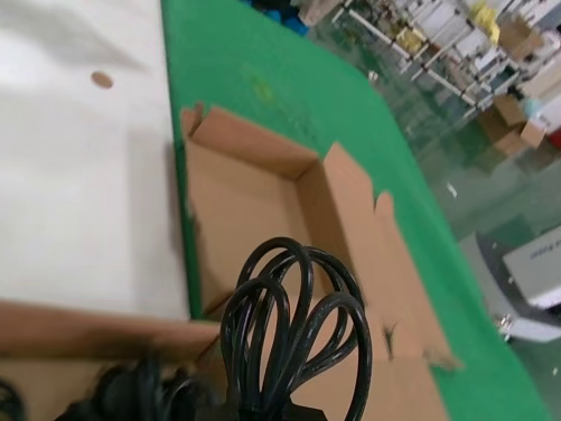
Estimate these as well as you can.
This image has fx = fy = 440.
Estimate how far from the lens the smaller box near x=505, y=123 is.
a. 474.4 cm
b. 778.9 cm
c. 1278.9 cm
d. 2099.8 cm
a.

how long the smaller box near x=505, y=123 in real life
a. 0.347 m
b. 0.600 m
b.

